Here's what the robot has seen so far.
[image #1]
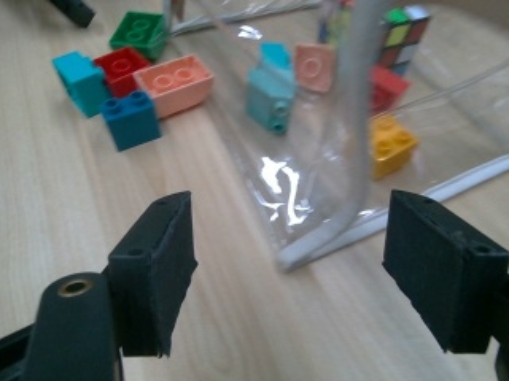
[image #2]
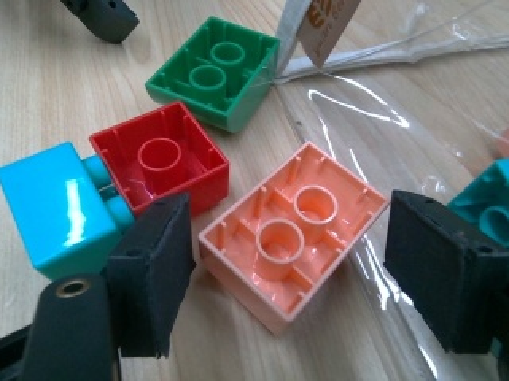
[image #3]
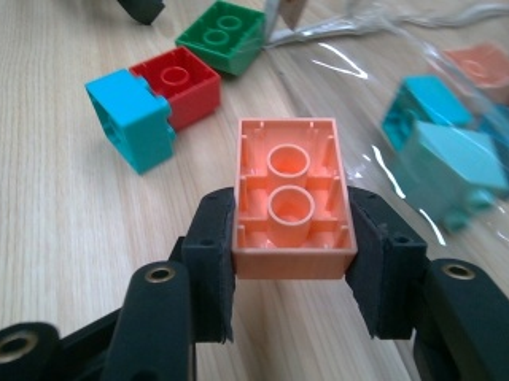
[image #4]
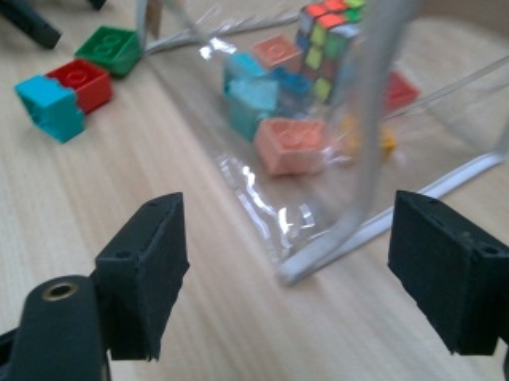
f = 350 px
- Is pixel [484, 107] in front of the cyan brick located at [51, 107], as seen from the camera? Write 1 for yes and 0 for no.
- 0
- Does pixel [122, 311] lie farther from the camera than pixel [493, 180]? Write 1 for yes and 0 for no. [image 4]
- 0
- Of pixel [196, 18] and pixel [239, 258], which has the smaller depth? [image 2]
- Going with pixel [239, 258].
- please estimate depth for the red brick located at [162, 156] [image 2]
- It's 10.8 cm away.
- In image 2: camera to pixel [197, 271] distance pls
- I'd estimate 10.9 cm.
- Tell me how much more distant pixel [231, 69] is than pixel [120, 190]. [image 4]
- By about 3.7 cm.
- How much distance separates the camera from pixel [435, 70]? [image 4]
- Close to 32.9 cm.
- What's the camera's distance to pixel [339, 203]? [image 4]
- 22.1 cm from the camera.
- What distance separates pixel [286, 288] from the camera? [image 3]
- I'd estimate 13.1 cm.
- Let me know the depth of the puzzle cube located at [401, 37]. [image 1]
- About 24.8 cm from the camera.
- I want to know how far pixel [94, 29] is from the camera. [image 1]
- Somewhere near 31.4 cm.
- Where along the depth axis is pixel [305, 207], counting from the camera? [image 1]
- Depth: 21.5 cm.
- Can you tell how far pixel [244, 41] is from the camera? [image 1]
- It's 31.2 cm away.
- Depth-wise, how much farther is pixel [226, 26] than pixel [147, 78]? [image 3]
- About 2.9 cm further away.
